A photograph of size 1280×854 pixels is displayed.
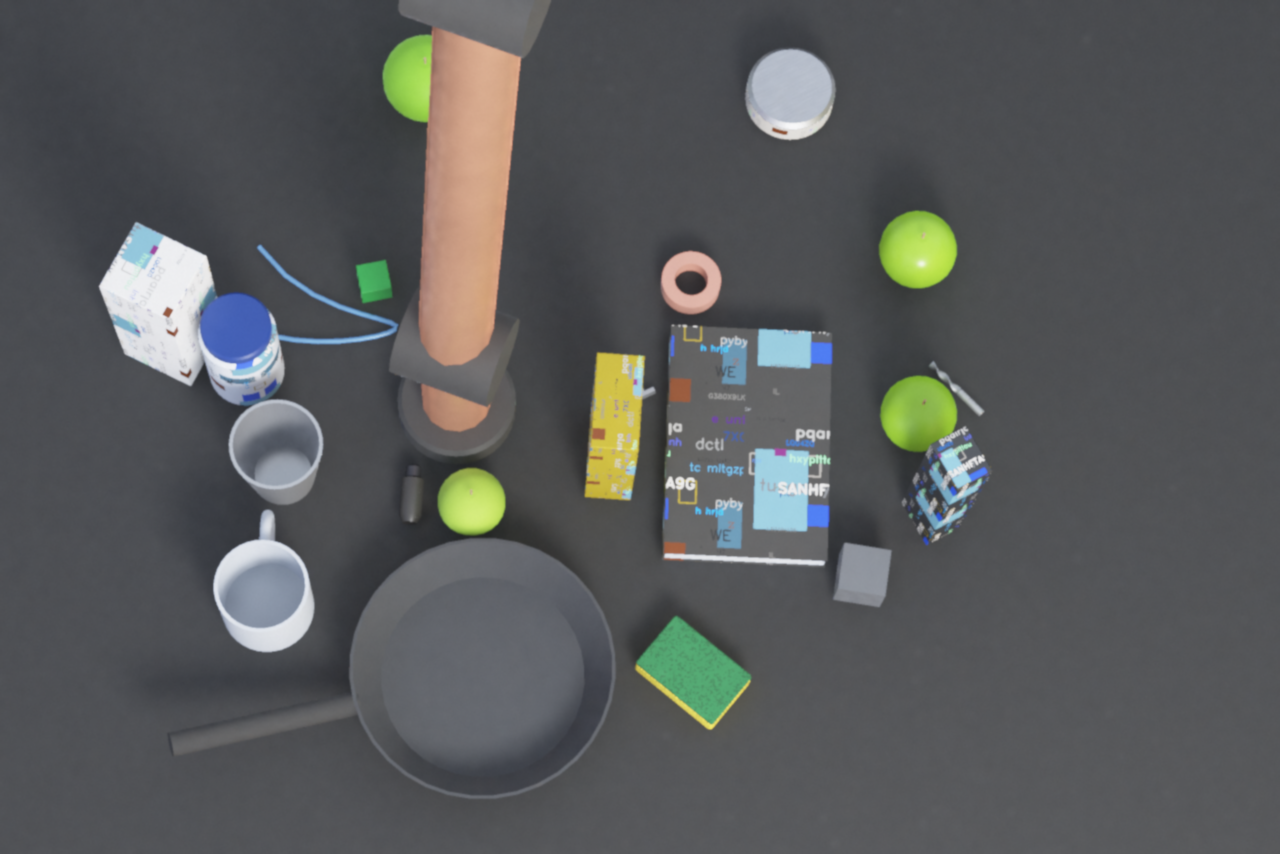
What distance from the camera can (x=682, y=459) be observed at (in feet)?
9.19

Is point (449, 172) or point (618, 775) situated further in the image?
point (618, 775)

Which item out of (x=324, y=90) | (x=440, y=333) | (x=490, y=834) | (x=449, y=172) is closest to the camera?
(x=449, y=172)

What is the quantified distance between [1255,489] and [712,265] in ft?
1.82

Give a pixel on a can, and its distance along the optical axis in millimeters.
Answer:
[790, 93], 2900 millimeters

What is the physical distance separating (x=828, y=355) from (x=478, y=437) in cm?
34.0

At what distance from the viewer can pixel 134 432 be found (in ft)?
9.22

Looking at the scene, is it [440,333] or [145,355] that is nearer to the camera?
[440,333]

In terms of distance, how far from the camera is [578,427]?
283.1cm

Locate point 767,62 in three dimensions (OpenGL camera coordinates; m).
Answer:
(0.123, 0.352, -2.908)

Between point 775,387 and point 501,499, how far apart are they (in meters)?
0.28

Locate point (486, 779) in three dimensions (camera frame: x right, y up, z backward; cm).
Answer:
(-13.9, -31.9, -272.2)

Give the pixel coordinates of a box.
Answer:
(159, 301)

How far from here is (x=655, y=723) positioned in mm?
2754

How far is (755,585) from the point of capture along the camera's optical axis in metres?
2.79

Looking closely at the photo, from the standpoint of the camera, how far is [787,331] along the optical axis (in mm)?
2843

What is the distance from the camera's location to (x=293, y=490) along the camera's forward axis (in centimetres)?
272.6

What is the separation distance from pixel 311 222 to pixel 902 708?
2.379 feet

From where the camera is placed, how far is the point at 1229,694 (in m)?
2.79
